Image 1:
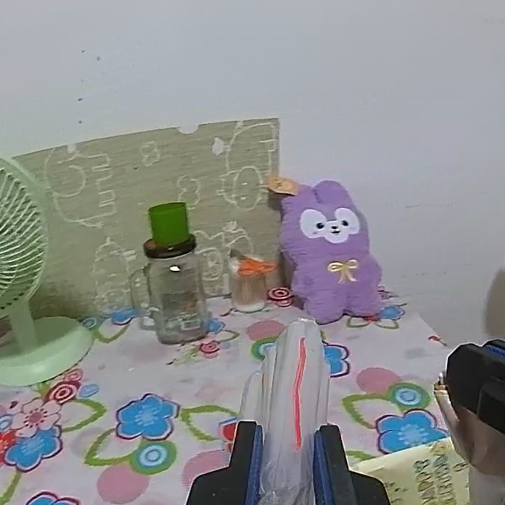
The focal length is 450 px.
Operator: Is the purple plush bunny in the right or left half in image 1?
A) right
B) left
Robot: A
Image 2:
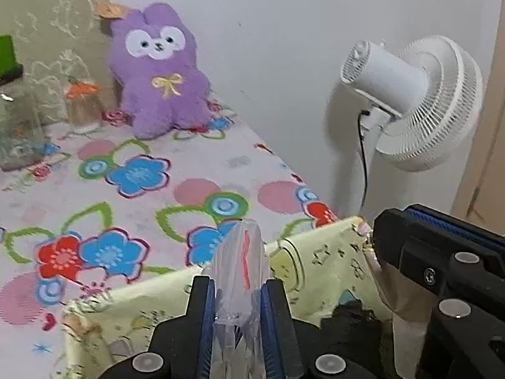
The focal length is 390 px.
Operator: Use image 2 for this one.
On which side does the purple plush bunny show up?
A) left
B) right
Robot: A
